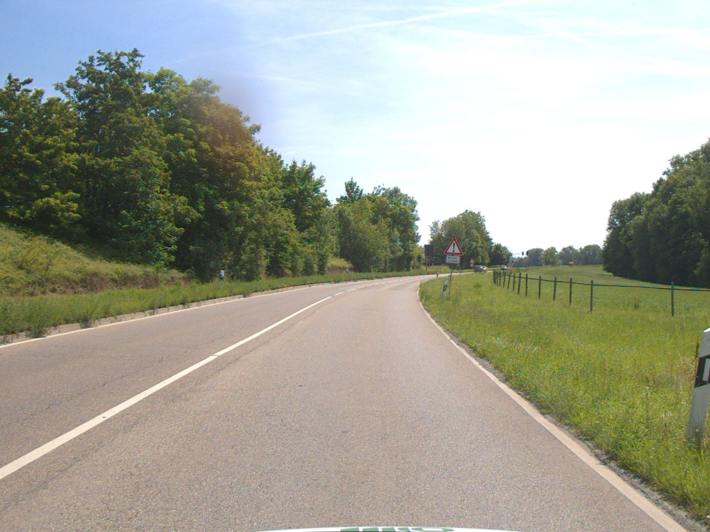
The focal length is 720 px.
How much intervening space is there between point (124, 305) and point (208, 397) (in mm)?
11454

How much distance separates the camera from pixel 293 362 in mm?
10808

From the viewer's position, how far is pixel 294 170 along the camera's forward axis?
7355 cm

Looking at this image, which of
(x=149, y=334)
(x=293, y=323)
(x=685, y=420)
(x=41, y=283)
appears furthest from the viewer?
(x=41, y=283)

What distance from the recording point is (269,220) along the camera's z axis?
4852 centimetres

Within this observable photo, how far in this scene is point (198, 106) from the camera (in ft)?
141

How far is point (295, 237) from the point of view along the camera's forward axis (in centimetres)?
6413

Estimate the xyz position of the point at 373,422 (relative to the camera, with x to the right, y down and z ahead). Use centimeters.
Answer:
(18, 143, 685)

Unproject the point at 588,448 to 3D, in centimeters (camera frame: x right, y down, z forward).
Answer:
(199, 148, 610)

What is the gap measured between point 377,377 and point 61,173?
102ft

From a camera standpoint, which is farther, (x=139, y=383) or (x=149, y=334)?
(x=149, y=334)

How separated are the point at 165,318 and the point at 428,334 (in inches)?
265

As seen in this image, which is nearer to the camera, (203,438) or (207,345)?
(203,438)

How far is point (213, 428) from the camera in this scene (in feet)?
21.3

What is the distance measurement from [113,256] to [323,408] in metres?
30.2

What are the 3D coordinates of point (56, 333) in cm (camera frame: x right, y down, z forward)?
(-585, 126, 1406)

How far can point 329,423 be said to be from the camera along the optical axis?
6.76 metres

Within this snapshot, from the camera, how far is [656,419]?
6096 millimetres

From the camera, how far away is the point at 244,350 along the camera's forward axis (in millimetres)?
12174

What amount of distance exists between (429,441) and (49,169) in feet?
108

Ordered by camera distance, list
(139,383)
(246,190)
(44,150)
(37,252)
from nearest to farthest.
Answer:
(139,383)
(37,252)
(44,150)
(246,190)

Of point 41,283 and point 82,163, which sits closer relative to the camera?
point 41,283

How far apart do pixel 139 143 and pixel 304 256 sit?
31.3 meters
